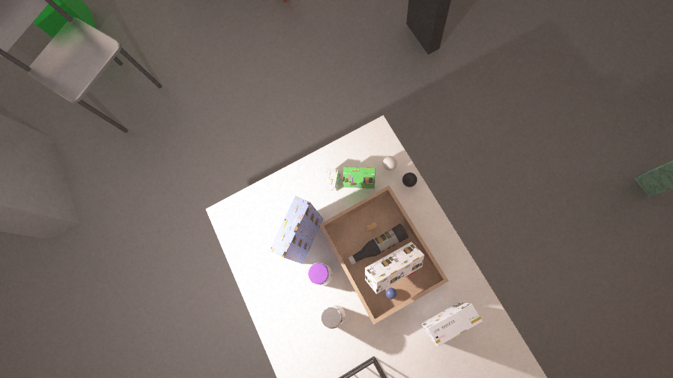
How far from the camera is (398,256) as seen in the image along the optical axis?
1293mm

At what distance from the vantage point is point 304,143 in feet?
7.910

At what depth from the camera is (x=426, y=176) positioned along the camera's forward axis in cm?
226.9

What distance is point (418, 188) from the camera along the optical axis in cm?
149.2

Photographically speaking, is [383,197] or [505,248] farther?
[505,248]

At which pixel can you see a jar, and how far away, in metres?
(333, 316), 1.271 metres

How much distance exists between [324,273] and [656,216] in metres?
1.931

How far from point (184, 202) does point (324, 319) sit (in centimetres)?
149.3

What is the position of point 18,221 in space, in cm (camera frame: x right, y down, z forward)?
(-176.2, 18.1, 211.6)

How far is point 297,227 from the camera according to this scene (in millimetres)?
1203

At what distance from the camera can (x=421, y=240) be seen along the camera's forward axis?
1366 millimetres

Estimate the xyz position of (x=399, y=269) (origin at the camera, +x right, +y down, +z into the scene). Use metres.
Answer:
(0.206, 0.266, 1.257)

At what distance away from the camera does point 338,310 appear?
4.183 ft

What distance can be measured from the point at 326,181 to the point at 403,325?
0.598m

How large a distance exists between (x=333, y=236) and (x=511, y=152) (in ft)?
4.455

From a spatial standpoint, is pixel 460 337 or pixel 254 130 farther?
pixel 254 130

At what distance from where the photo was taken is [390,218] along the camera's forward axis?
4.824 ft

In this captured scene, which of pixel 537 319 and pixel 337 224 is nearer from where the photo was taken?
pixel 337 224

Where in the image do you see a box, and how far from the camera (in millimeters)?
(297, 231), 1207 millimeters
